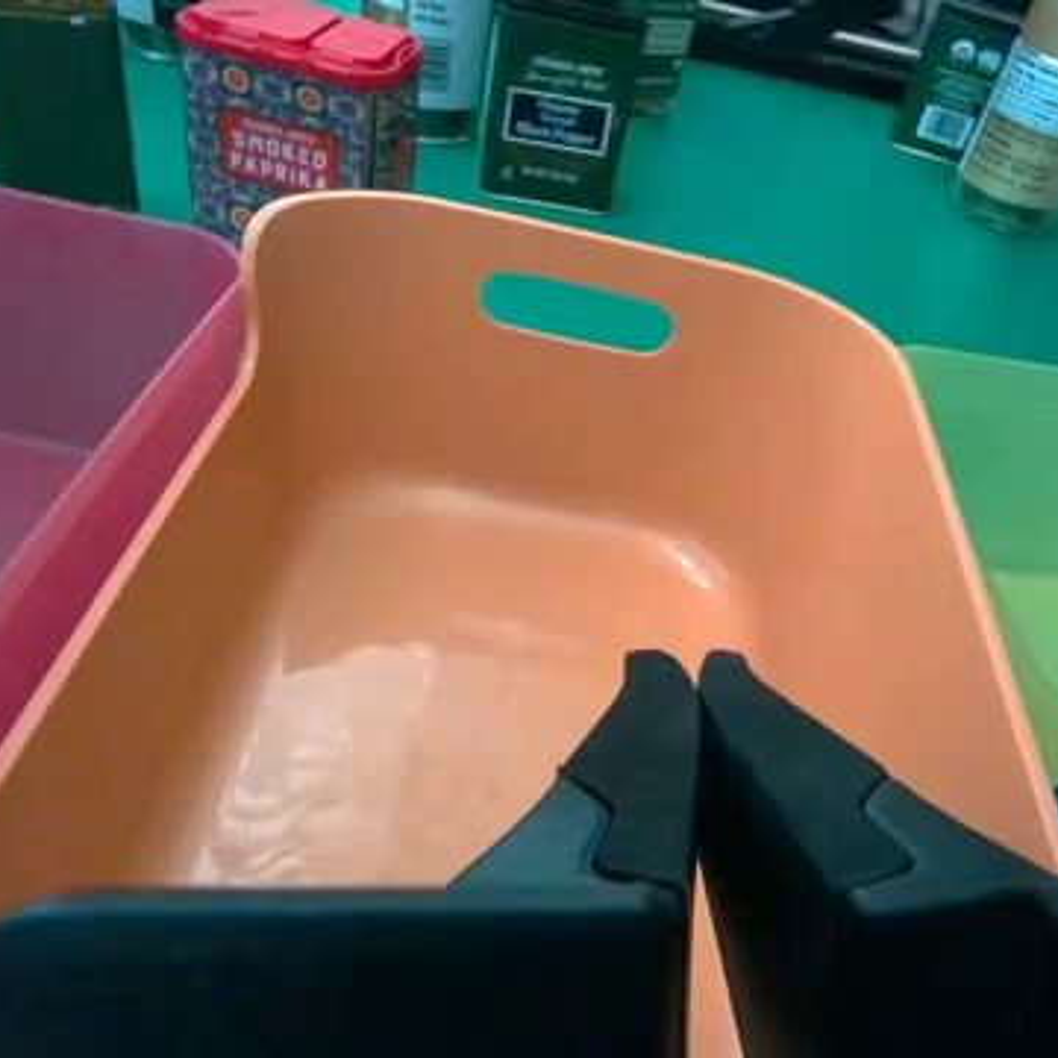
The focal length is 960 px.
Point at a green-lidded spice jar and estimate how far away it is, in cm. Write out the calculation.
Location: (565, 48)
Edges: (488, 93), (631, 113)
Apparent size = sqrt((631 - 488)**2 + (113 - 93)**2) = 144 px
Physical size ~ 6.0 cm
Depth = focal length * physical size / apparent size = 960 * 6.0 / 144 = 40.0 cm
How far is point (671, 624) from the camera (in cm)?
24.0
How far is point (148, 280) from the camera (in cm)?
20.3
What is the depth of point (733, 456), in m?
0.245
